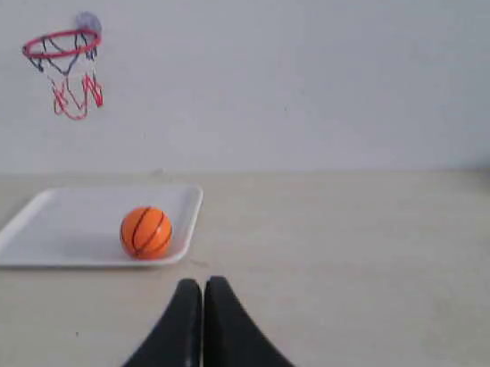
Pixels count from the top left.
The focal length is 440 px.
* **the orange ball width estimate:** 5.8 cm
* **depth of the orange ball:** 48.2 cm
